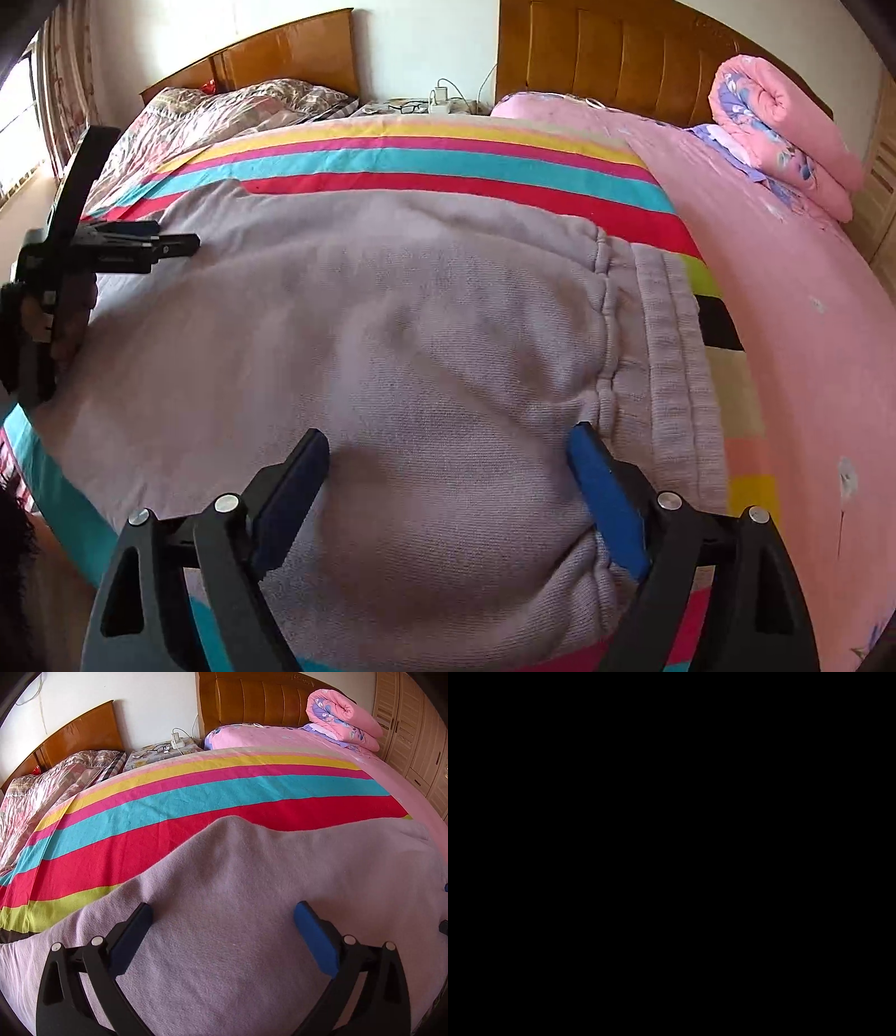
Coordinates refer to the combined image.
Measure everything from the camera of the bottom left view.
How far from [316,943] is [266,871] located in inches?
2.48

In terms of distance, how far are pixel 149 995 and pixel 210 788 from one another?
227 millimetres

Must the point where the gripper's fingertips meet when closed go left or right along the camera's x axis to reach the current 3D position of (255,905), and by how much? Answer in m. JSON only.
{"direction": "right", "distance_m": 0.022}

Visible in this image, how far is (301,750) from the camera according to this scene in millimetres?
328

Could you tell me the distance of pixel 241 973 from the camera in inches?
3.48

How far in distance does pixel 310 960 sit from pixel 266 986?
0.03 metres

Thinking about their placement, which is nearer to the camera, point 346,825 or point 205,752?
point 346,825

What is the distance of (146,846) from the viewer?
0.16 m

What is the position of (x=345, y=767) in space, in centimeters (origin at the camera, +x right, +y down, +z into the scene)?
(28.9, -20.7, 29.1)

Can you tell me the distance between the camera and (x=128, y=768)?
0.81 m

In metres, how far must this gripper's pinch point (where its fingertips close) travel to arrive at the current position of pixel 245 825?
0.06

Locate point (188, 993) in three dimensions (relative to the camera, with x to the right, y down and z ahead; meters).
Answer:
(-0.021, 0.085, 0.081)

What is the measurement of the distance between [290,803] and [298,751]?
230 millimetres

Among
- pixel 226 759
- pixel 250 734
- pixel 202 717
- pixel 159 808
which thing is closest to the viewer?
pixel 159 808

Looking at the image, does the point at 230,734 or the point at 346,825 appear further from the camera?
the point at 230,734

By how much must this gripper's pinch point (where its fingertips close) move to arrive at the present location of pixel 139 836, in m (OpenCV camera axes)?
(-0.087, -0.056, 0.035)

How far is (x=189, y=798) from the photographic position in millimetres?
200

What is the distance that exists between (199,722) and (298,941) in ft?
4.73

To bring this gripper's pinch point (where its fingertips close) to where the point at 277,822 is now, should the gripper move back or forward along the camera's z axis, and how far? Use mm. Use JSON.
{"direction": "forward", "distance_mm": 41}

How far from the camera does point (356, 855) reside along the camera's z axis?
5.18 inches

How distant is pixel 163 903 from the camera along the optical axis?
0.11 m

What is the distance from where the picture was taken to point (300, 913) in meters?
0.10

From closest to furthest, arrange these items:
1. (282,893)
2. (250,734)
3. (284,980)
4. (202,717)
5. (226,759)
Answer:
(284,980) → (282,893) → (226,759) → (250,734) → (202,717)

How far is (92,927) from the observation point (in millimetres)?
90

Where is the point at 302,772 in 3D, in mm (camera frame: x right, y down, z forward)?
(134, -141, 247)

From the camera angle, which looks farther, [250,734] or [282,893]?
[250,734]

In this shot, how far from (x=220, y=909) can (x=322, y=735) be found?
55.52 inches
